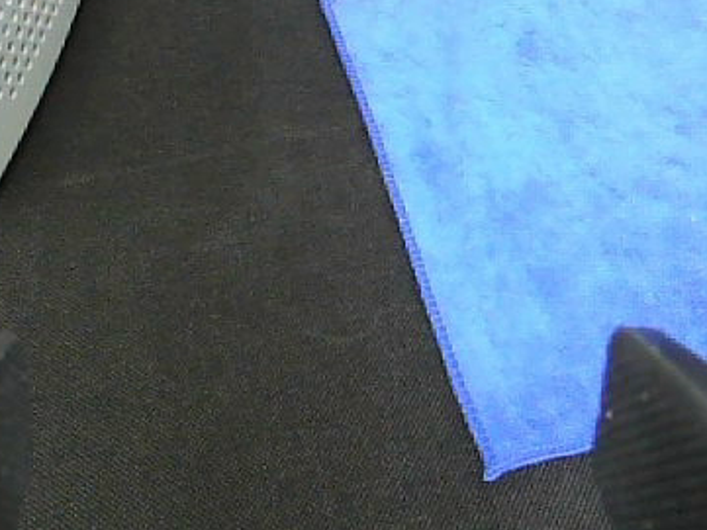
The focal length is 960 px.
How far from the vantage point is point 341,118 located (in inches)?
18.95

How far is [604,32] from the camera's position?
1.706 feet

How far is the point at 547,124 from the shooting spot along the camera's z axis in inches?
18.99

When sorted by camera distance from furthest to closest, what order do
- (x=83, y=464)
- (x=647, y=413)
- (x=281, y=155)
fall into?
1. (x=281, y=155)
2. (x=83, y=464)
3. (x=647, y=413)

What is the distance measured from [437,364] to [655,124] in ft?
0.584

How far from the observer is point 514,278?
43.1 centimetres

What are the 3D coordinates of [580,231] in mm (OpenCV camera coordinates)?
(103, -16, 447)

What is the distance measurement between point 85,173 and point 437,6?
0.215m

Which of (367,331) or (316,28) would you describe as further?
(316,28)

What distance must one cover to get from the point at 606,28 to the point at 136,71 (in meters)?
0.255

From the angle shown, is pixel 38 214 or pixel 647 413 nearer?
pixel 647 413

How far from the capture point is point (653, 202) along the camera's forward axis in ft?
1.500

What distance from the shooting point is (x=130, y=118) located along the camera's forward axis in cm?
47.7

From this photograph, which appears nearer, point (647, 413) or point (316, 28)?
point (647, 413)

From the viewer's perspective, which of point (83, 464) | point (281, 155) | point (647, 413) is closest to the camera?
point (647, 413)

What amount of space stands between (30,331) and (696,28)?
37.5 cm

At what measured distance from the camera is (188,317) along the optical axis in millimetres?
414

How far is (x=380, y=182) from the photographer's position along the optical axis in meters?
0.459

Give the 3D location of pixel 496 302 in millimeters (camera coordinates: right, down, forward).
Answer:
(61, 15, 424)

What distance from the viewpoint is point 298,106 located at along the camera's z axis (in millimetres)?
485

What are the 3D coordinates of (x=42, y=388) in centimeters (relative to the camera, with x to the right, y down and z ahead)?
(-12.5, 4.9, 39.4)

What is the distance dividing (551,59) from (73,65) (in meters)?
0.253

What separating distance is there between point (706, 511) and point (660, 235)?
0.365m
